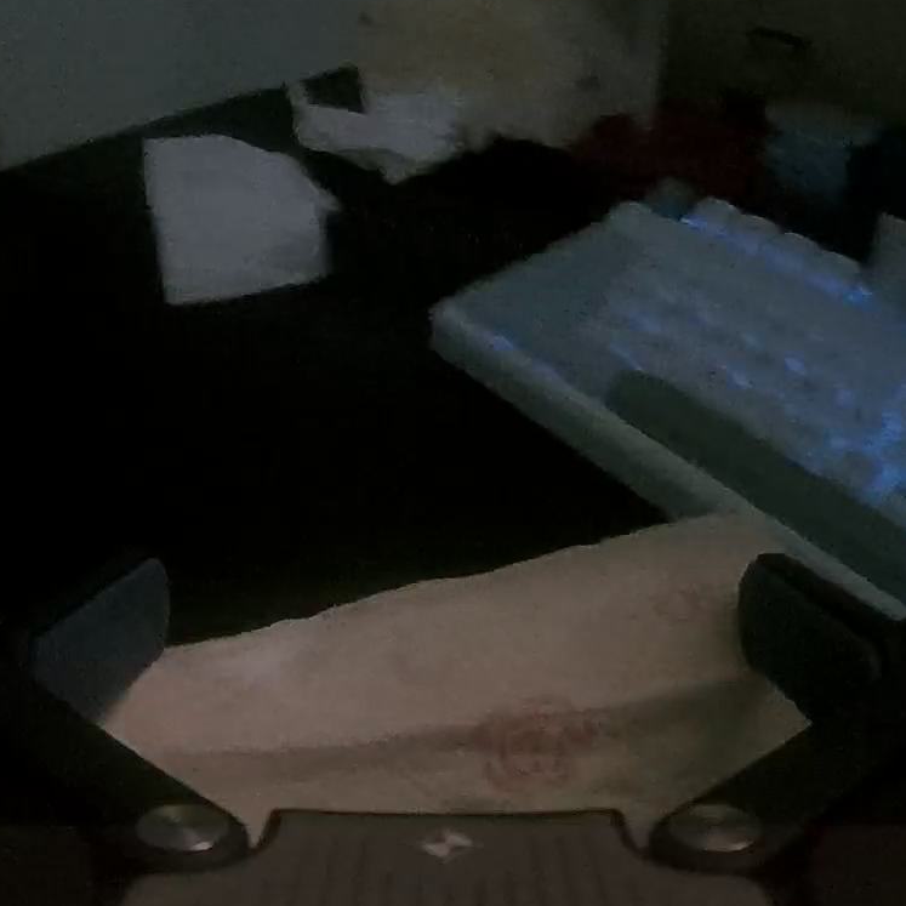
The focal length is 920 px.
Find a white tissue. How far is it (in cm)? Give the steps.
Location: (235, 211)
Opposite edges: (154, 225), (329, 196)
Apparent size = sqrt((329 - 154)^2 + (225 - 196)^2) = 177 px
Actual size: about 7.8 cm
Depth = focal length * actual size / apparent size = 920 * 7.8 / 177 = 40.5 cm
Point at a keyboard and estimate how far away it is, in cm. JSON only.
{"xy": [728, 364], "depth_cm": 29.4}
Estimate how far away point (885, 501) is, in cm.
24.2
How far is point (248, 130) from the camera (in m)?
0.552
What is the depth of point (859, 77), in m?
0.485
